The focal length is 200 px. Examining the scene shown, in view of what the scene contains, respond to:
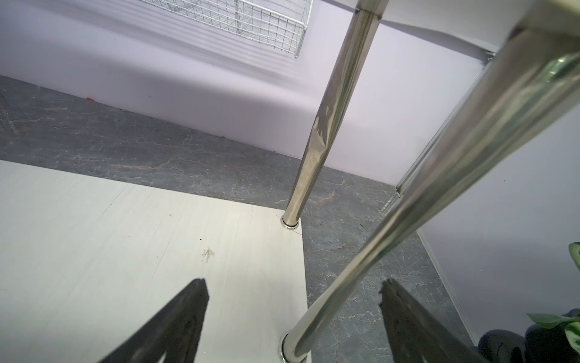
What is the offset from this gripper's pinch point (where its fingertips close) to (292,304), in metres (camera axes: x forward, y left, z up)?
(0.152, -0.001, -0.095)

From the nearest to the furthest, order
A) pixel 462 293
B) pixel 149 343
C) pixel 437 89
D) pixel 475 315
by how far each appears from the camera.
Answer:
pixel 149 343 < pixel 475 315 < pixel 462 293 < pixel 437 89

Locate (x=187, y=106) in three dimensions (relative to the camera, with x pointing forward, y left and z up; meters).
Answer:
(0.537, 0.275, 0.172)

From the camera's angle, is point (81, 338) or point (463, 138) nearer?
point (463, 138)

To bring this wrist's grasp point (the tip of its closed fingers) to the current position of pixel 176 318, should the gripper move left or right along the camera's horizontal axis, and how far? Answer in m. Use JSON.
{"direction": "left", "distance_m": 0.043}

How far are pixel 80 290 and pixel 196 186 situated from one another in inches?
9.44

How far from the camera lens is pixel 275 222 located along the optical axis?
0.330m

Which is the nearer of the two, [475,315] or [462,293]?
[475,315]

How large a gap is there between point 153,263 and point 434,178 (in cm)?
28.5

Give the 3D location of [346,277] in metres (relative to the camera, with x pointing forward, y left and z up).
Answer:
(0.116, -0.031, -0.053)

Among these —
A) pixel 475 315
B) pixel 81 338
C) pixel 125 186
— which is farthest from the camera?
pixel 475 315

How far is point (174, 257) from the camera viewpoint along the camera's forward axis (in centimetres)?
24.8

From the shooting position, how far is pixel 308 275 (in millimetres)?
352

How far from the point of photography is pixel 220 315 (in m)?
0.219

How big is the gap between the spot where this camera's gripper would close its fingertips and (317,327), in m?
0.084

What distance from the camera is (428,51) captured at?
46.6 centimetres

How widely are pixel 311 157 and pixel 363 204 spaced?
0.341 m

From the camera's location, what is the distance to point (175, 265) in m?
0.243

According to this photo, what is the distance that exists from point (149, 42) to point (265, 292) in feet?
1.798

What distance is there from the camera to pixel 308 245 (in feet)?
1.303

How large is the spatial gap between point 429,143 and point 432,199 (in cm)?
62.6

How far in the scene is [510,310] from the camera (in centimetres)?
36.2

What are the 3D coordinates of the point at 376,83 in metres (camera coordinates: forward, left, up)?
(0.502, -0.211, 0.214)

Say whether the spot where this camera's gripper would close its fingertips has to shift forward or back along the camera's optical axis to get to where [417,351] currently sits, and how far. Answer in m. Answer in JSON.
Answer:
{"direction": "back", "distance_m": 0.025}

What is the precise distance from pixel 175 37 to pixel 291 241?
1.589ft

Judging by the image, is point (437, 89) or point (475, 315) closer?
point (475, 315)

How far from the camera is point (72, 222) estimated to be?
0.244 m
